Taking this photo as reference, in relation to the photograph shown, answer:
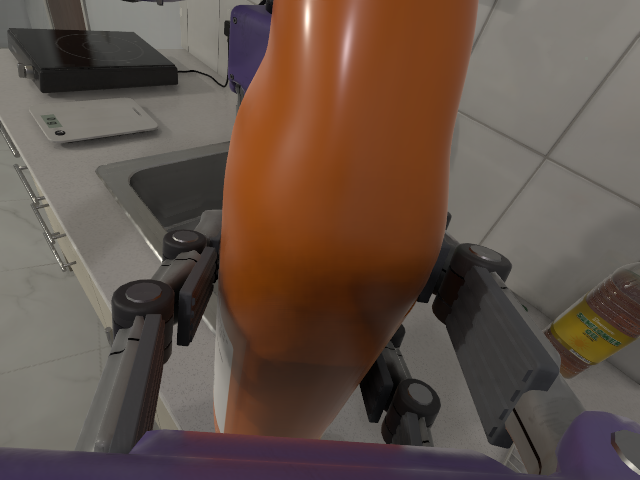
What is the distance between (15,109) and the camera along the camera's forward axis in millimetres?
758

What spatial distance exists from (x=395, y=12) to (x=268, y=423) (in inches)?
4.97

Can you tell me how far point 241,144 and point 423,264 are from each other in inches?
1.99

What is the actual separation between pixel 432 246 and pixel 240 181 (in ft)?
0.149

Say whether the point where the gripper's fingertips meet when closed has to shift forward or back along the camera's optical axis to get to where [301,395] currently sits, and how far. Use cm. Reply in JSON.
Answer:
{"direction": "back", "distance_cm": 4.1}

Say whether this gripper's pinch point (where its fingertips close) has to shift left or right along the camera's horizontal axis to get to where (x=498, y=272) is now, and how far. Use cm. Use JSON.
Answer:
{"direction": "right", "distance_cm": 5.6}

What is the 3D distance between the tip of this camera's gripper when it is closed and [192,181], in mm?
742

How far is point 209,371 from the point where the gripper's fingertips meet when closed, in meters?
0.361

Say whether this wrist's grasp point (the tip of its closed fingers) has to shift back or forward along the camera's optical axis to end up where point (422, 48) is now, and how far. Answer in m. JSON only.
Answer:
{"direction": "back", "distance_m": 0.085}

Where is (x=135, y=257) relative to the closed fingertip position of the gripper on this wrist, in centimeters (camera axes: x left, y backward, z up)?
(28.5, -39.7, -1.8)

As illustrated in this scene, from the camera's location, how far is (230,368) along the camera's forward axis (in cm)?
11.3

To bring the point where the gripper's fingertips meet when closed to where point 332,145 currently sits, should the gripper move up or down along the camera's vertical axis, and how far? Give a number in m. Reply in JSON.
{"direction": "up", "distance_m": 0.027}

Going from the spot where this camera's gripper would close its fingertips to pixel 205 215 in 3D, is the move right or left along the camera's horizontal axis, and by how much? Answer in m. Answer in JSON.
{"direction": "left", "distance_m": 0.039}

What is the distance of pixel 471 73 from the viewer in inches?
23.95

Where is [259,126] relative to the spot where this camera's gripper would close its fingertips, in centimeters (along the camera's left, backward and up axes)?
(0.3, 7.2, 3.4)

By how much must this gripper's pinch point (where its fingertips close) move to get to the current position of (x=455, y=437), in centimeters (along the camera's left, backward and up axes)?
(-19.0, -30.5, -25.3)

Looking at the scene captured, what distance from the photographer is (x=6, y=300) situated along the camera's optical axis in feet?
4.465

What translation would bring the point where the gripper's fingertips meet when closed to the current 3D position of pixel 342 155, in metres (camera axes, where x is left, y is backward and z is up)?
(-0.014, 0.083, 0.025)

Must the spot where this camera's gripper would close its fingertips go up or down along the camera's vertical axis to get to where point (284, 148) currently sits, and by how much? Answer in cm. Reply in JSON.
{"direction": "up", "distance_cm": 2.8}

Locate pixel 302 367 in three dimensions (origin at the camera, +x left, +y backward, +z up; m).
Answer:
(0.005, -0.092, -0.035)
